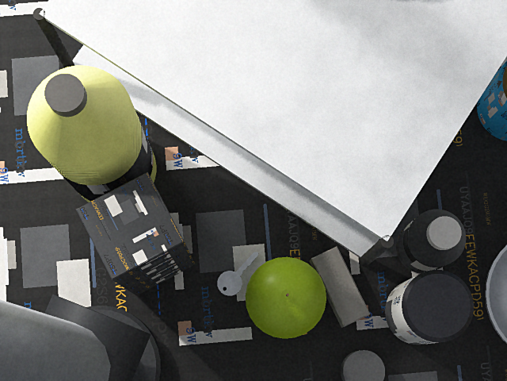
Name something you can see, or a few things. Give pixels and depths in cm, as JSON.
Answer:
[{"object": "key", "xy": [234, 278], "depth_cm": 107.2}, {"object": "block", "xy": [340, 286], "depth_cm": 104.4}]

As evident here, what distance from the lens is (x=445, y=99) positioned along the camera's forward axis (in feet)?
3.052

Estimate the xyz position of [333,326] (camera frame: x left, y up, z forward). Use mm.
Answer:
(-81, -139, 1068)

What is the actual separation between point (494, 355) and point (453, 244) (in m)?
0.171

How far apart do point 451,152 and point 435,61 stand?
186 mm

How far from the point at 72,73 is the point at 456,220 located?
39.1cm

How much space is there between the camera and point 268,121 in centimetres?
92.5

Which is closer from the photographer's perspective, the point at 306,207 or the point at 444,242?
the point at 444,242

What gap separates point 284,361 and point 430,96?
315 millimetres

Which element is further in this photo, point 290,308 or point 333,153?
point 290,308

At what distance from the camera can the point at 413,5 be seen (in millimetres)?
944

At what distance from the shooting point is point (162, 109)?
109.4 cm

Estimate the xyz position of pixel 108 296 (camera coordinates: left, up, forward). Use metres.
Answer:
(0.148, -0.108, 1.071)

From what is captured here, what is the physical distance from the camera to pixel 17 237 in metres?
1.080

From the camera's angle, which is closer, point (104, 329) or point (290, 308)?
point (104, 329)

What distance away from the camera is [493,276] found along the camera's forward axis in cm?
105.3

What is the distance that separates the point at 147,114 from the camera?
3.587 ft

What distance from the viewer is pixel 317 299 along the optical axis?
1.010 meters
